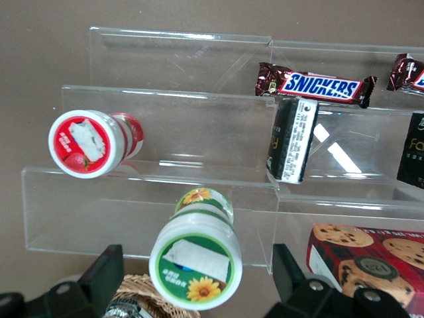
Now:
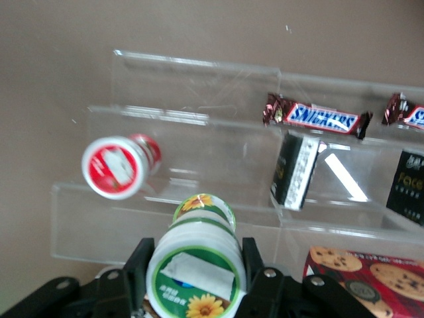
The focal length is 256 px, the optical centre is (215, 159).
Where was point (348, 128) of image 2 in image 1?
[350, 95]
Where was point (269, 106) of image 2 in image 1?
[261, 78]
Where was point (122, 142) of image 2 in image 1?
[92, 114]
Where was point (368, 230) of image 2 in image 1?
[378, 203]
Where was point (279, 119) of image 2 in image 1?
[273, 91]
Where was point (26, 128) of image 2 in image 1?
[2, 118]
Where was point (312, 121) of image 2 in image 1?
[309, 90]
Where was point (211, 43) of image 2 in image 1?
[194, 12]
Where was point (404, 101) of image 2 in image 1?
[411, 62]
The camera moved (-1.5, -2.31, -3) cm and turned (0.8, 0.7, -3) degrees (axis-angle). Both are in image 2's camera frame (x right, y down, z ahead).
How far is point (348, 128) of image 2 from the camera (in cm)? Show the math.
In image 1: (350, 95)
Lens distortion: small
Corrected for the turn = (350, 95) rotated by (-0.8, -0.7, 3) degrees = (349, 106)
Disparity in y = 106 - 128 = -22 px
Pixels from centre = 106 - 159 = -53 px
Depth = (focal length * move down - pixels from centre * move ahead) / disparity = (256 * (-2.31) - (-53) * (-3)) / (-22) = (-591.36 - 159) / (-22) = -750.36 / (-22) = 34.1 cm
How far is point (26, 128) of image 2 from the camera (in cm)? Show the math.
In image 1: (2, 118)
Lens distortion: small
Corrected for the turn = (2, 118) rotated by (-0.8, -0.7, 3) degrees = (0, 110)
Disparity in x = 0 - 26 = -26 px
Pixels from centre = 0 - 215 = -215 px
Depth = (focal length * move right - pixels from centre * move ahead) / disparity = (256 * (-1.5) - (-215) * (-3)) / (-26) = (-384 - 645) / (-26) = -1029 / (-26) = 39.6 cm
